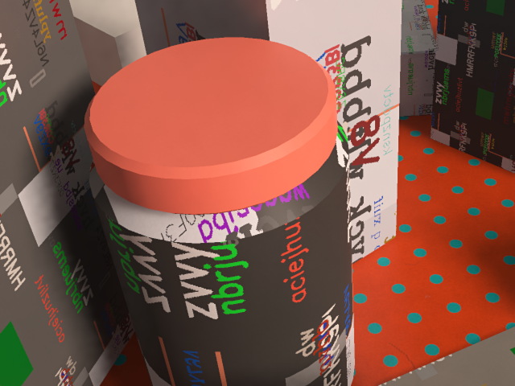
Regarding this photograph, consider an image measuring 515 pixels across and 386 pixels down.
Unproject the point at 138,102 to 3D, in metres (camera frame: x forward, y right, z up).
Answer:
(0.200, -0.032, 0.025)

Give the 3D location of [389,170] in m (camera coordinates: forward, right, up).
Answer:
(0.297, 0.053, 0.009)

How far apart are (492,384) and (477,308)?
3.6 cm

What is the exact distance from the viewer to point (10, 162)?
0.688 feet

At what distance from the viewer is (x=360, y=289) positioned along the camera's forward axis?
30.3 cm

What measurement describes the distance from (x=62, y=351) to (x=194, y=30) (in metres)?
0.12

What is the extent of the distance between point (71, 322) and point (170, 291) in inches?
2.74

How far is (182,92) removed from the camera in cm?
20.2

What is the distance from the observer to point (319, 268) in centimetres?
20.5

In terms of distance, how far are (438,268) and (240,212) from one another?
0.15 m

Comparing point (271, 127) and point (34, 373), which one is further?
point (34, 373)

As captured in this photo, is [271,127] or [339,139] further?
[339,139]

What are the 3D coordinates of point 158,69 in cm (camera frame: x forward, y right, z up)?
(21.3, -2.8, 3.6)

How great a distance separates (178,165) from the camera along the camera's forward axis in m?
0.18

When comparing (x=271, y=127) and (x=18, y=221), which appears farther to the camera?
(x=18, y=221)

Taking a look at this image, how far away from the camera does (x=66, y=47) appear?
225 millimetres

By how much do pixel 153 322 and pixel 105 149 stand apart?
5.7cm

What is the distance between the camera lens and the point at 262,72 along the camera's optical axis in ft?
0.68

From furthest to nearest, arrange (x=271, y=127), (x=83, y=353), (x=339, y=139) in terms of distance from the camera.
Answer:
(x=83, y=353) > (x=339, y=139) > (x=271, y=127)

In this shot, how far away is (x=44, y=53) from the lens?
0.22 m

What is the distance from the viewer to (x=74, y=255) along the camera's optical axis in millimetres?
248

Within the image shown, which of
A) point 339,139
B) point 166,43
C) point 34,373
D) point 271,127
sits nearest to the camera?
point 271,127

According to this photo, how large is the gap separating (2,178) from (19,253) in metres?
0.03
